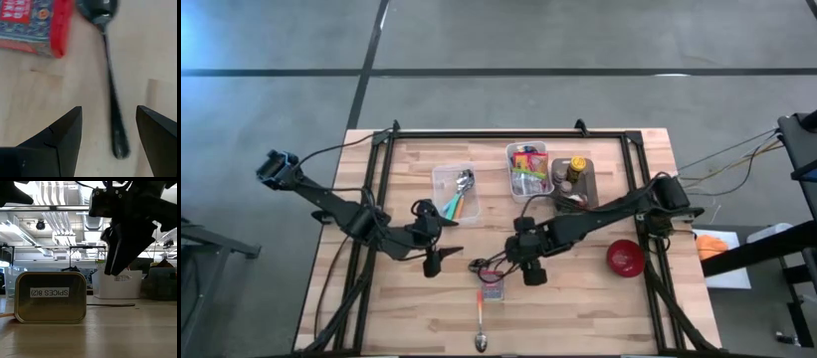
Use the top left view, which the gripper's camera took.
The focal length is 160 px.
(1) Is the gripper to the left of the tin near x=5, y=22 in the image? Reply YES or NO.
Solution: NO.
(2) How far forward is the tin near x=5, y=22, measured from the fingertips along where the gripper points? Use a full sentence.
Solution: The forward distance from the fingertips along the gripper's axis to the tin near x=5, y=22 is 29 mm.
